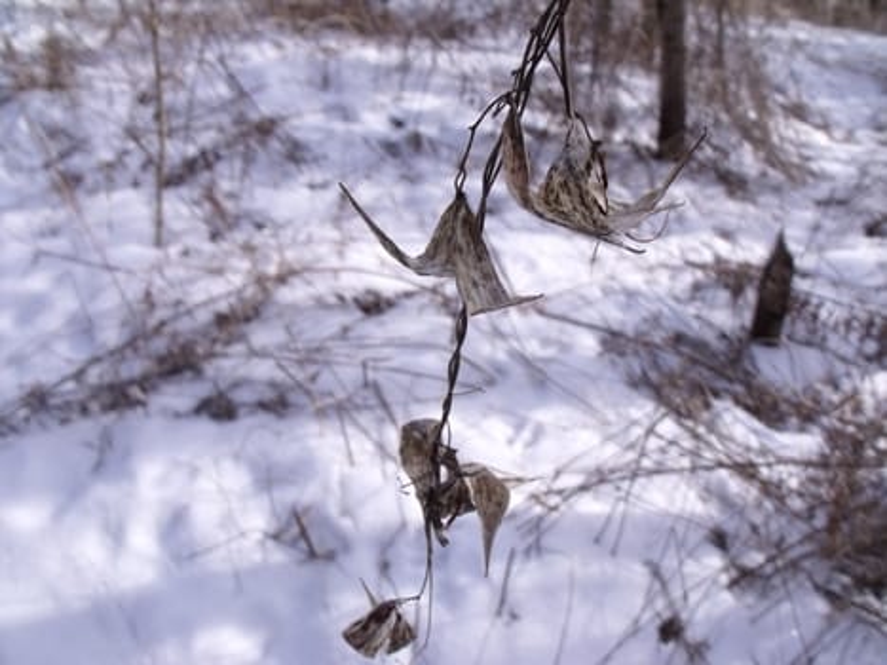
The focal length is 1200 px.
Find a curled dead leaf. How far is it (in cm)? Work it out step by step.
Pixel: (580, 185)
Opposite edges: (502, 156), (673, 208)
Span in pixels = √((673 - 502)² + (208 - 156)²) = 179 px
Actual span ≈ 5.9 cm
Depth = focal length · actual span / span in pixels = 1200 · 5.9 / 179 = 39.6 cm
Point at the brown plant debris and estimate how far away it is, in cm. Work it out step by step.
Pixel: (452, 257)
Opposite edges: (340, 183), (523, 303)
Span in pixels = √((523 - 340)² + (303 - 183)²) = 219 px
Actual span ≈ 7.2 cm
Depth = focal length · actual span / span in pixels = 1200 · 7.2 / 219 = 39.5 cm
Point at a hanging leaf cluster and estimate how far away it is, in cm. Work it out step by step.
Pixel: (451, 485)
Opposite edges: (401, 428), (494, 536)
Span in pixels = √((494 - 401)² + (536 - 428)²) = 143 px
Actual span ≈ 5.5 cm
Depth = focal length · actual span / span in pixels = 1200 · 5.5 / 143 = 46.2 cm
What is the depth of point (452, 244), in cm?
40.0
